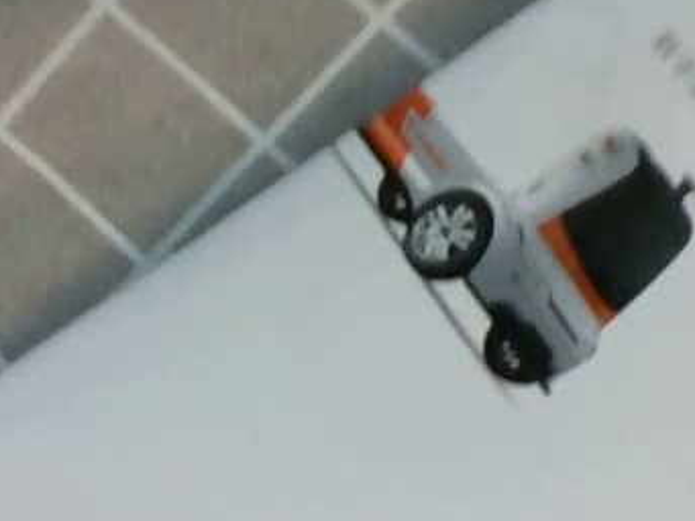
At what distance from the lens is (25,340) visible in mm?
281

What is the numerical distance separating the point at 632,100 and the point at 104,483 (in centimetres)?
14.0

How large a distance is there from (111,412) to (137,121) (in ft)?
0.219

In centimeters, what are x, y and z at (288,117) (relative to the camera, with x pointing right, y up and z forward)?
(-1.3, 3.2, 28.0)

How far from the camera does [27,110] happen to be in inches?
11.41

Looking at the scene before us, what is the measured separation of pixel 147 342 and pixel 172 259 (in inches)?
0.75

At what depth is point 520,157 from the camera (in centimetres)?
26.4

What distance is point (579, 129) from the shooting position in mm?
264

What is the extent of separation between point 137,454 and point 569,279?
0.100 metres

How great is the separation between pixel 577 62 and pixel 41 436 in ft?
0.465

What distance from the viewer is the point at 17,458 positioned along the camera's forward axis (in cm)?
27.2

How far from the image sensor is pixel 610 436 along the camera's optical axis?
25.2 centimetres

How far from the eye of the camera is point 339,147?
0.887ft

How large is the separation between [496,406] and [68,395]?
9.4 centimetres

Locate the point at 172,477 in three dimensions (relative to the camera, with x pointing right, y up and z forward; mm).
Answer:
(-38, -47, 265)

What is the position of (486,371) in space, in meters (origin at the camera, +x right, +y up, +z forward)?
(0.029, -0.023, 0.258)

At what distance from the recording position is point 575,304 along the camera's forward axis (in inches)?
10.14

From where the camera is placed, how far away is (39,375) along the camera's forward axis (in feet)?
0.900
